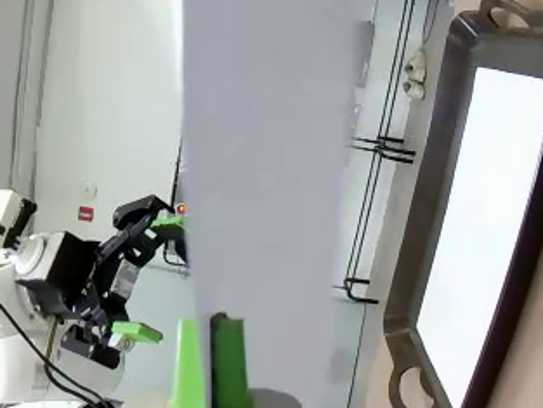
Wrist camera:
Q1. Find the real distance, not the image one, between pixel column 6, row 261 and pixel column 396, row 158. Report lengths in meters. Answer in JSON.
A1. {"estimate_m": 3.89}

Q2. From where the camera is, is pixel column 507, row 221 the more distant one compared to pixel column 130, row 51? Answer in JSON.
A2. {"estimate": false}

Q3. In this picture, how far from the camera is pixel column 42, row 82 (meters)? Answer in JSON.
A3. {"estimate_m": 4.35}

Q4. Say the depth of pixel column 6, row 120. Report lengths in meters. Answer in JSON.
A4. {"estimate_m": 3.88}

